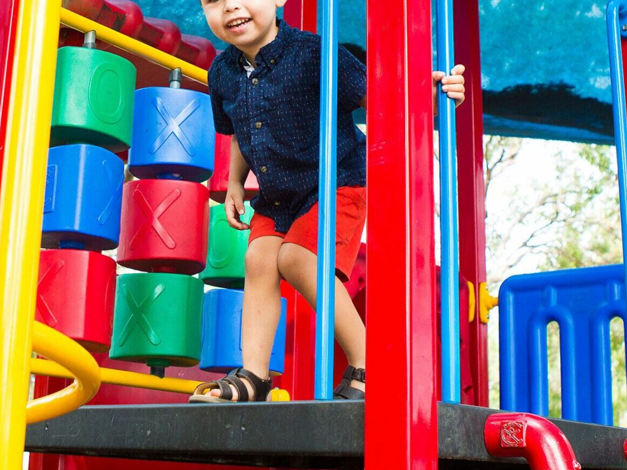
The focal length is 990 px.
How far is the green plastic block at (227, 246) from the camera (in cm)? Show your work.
Endpoints: (221, 203), (209, 284)
Physical size ≈ 36.3 cm
Apparent size = √((221 − 209)² + (284 − 203)²) = 82 px
Depth = focal length × physical size ÷ apparent size = 990 × 36.3 ÷ 82 = 438.3 cm
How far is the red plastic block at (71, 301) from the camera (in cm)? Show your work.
Endpoints: (93, 251), (93, 353)
Physical size ≈ 37.4 cm
Apparent size = 353 − 251 = 102 px
Depth = focal length × physical size ÷ apparent size = 990 × 37.4 ÷ 102 = 363.0 cm
